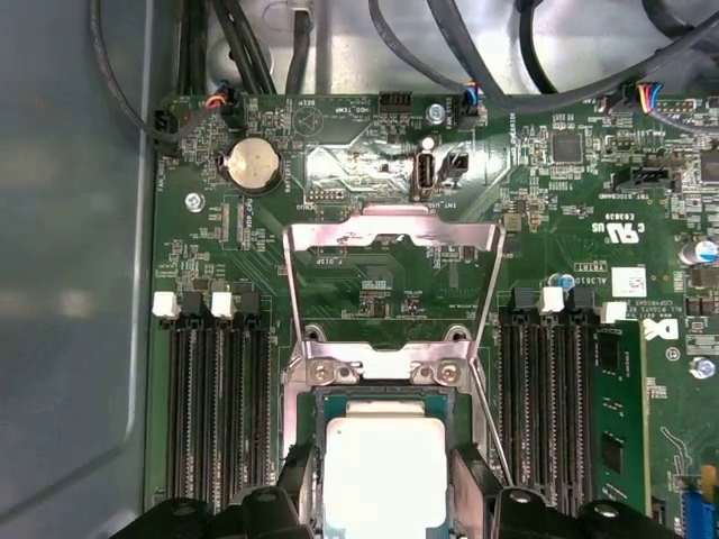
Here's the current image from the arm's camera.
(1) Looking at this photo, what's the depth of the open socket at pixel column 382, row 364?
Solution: Approx. 162 millimetres
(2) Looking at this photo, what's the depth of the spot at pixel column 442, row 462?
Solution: Approx. 151 millimetres
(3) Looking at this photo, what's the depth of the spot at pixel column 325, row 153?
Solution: Approx. 175 millimetres
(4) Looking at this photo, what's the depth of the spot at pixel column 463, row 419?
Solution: Approx. 165 millimetres
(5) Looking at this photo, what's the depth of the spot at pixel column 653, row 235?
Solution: Approx. 172 millimetres
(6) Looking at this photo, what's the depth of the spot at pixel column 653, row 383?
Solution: Approx. 168 millimetres
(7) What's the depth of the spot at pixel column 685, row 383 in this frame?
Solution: Approx. 168 millimetres
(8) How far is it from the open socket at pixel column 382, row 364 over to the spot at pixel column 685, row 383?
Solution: Approx. 116 millimetres
